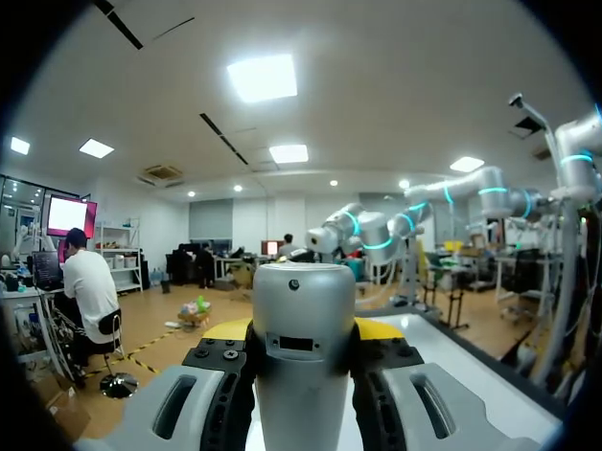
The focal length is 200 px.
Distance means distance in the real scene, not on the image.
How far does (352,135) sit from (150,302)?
4.516m

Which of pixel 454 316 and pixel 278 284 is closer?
pixel 278 284

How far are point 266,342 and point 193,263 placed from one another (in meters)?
5.816

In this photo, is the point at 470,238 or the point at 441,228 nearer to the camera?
the point at 470,238

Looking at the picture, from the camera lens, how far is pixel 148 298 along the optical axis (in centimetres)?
302.5

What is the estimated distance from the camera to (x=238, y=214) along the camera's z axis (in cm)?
536.6

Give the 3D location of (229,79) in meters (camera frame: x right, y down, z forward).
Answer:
(-0.705, -1.430, 1.522)

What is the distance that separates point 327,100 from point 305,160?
167.6 centimetres

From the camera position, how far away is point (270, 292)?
7.9 centimetres

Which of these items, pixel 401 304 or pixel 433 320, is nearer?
pixel 433 320

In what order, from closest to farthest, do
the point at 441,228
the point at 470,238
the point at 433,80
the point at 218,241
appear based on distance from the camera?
the point at 433,80
the point at 470,238
the point at 441,228
the point at 218,241

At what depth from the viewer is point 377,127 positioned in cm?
247.3

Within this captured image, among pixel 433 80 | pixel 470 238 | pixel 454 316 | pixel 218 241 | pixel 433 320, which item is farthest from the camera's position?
pixel 218 241

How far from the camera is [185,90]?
1.498m

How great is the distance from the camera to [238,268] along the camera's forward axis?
11.989 ft

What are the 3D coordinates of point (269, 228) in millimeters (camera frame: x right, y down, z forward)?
(-811, 74, 5257)

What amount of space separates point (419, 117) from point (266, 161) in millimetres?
2686

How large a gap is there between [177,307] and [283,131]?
3.284 m

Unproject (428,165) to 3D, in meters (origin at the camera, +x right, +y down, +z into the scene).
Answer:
(2.596, -1.274, 3.465)

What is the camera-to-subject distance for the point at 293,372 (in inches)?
2.74

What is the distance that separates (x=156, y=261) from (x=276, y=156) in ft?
13.605

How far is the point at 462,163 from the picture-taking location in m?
3.080

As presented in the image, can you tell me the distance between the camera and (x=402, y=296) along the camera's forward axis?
2.182 m
